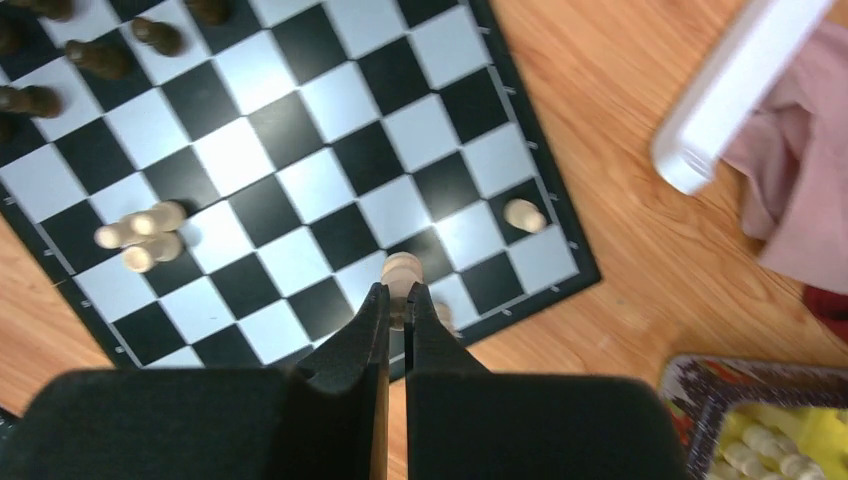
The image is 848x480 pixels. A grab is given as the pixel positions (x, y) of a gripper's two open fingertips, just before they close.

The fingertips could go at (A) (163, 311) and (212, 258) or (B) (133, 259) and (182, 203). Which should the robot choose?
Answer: B

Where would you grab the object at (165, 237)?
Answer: [[136, 188], [181, 275]]

